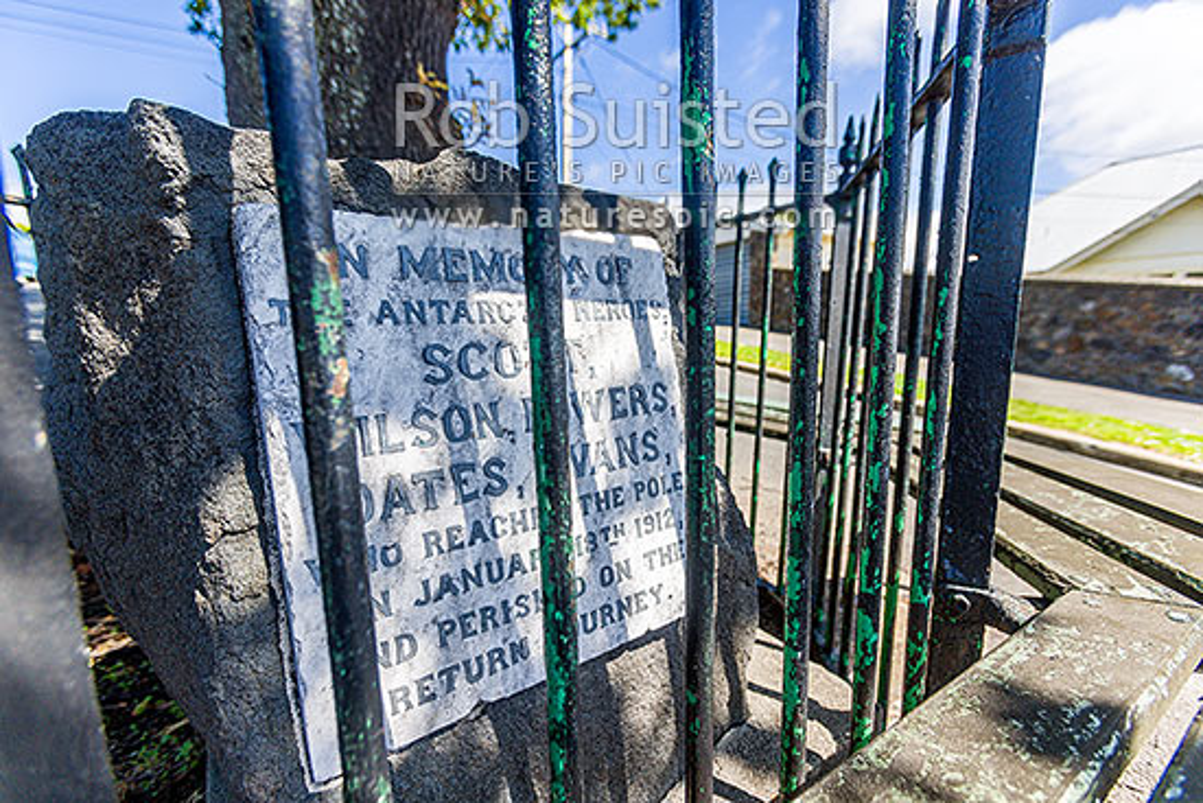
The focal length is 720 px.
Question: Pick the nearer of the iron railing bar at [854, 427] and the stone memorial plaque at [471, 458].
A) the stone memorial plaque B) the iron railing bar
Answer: A

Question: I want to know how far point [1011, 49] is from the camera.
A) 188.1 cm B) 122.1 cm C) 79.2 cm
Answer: C

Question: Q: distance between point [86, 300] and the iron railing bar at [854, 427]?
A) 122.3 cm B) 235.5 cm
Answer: A

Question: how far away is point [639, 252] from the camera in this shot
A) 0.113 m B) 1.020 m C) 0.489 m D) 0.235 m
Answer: B

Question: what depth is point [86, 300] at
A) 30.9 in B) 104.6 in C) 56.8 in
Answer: A

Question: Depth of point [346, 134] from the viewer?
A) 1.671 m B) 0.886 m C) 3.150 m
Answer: A

